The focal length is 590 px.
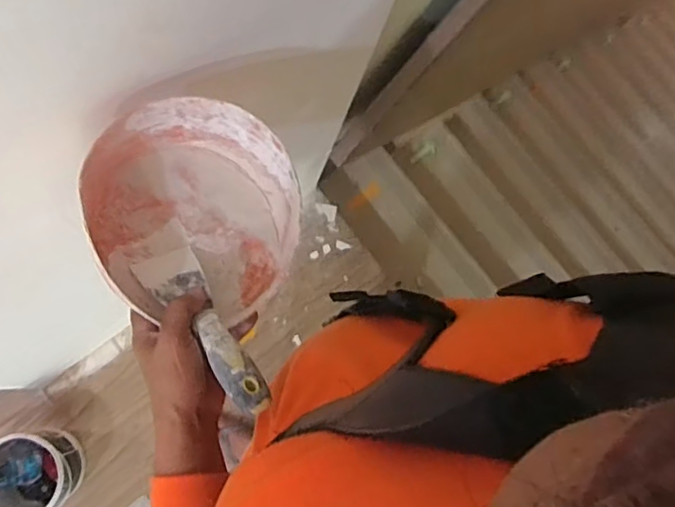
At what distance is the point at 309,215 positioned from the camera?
58.62 inches

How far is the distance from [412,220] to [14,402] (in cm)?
112.6

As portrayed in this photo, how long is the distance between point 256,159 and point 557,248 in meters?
1.764

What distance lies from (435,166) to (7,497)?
4.952 ft

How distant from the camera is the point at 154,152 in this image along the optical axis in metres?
0.573

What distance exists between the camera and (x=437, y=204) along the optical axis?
6.036 ft

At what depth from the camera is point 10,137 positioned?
3.768ft

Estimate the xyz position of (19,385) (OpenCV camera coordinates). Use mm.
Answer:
(-687, 283, 1201)

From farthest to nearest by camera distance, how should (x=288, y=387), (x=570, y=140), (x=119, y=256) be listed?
1. (x=570, y=140)
2. (x=119, y=256)
3. (x=288, y=387)

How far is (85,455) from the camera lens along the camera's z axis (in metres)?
1.319

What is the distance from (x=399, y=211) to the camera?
1.705 meters

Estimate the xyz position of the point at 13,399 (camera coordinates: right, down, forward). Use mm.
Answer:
(-747, 334, 1281)

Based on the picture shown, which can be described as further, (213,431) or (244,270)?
(244,270)

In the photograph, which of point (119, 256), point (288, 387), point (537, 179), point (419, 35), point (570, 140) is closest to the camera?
point (288, 387)

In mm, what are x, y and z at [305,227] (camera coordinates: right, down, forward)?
(-84, -62, 1475)

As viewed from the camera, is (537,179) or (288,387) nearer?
(288,387)

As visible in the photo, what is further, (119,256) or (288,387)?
(119,256)

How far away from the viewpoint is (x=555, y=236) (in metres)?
2.149

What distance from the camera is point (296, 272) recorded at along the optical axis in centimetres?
145.8

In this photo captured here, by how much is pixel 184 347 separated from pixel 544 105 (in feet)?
7.498

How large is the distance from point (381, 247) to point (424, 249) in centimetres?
12.2

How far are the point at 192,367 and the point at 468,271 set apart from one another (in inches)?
53.58

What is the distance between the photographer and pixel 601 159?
253.7 cm
